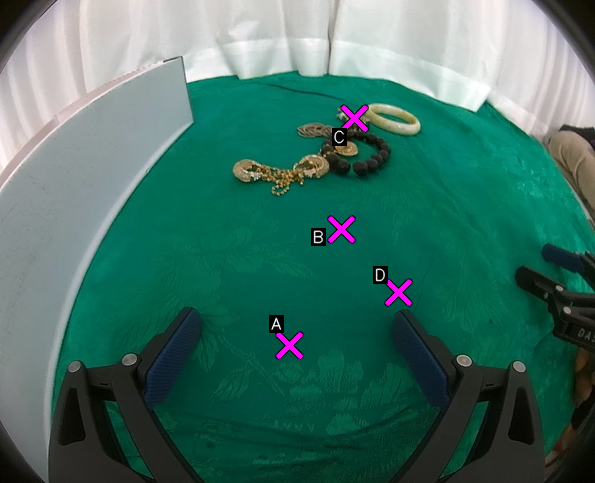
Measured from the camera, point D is 11.4 centimeters away.
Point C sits 22.1 centimeters from the camera.
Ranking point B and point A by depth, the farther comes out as point B.
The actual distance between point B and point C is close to 16.1 centimeters.
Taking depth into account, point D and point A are 6.4 centimeters apart.
